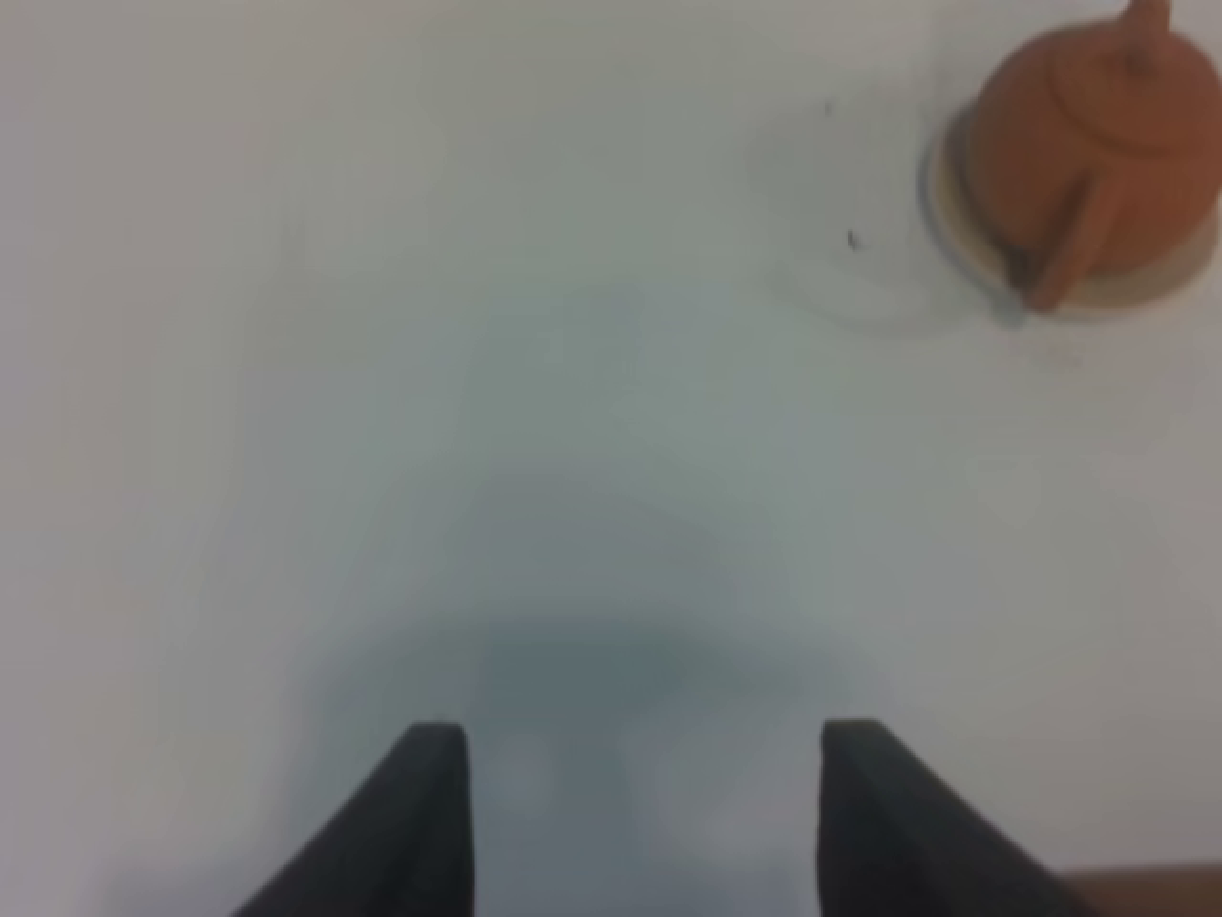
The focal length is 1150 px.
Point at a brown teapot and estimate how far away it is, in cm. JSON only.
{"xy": [1096, 125], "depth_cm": 37.3}
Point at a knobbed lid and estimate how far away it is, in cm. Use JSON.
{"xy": [1131, 81], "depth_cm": 37.5}
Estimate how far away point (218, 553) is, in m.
0.38
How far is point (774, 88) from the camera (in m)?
0.46
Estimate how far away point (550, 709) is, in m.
0.36
